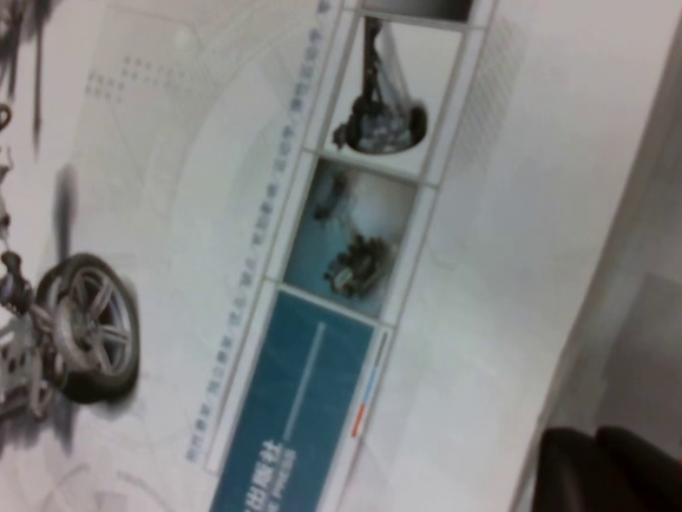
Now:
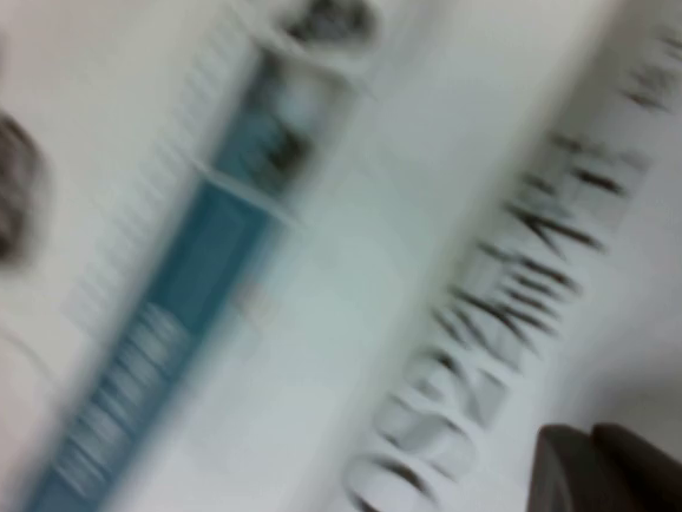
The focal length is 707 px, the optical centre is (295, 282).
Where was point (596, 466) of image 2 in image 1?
on the gripper
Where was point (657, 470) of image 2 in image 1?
on the gripper
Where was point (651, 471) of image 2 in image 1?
on the gripper
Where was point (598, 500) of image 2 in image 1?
on the gripper
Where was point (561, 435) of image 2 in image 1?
on the gripper
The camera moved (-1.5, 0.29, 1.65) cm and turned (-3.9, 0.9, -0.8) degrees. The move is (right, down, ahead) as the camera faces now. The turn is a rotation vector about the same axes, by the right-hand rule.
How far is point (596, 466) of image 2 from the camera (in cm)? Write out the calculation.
Match in image 1: it moves with the camera, so can't triangulate
Depth ≈ 9.9 cm
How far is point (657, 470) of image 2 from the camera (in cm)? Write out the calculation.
Match in image 1: it moves with the camera, so can't triangulate
Depth ≈ 9.8 cm
